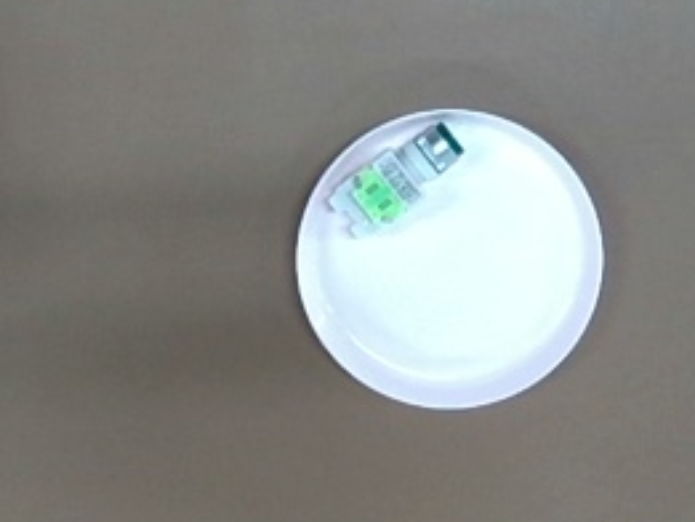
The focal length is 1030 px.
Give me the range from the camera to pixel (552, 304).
Approx. 640mm
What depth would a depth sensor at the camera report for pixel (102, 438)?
Approx. 677mm
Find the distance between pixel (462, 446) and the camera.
Approx. 668mm
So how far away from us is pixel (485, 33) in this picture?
Approx. 611mm
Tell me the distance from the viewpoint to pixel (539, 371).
Approx. 640mm
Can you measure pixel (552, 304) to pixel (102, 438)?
Approx. 300mm
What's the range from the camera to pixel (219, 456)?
Approx. 676mm
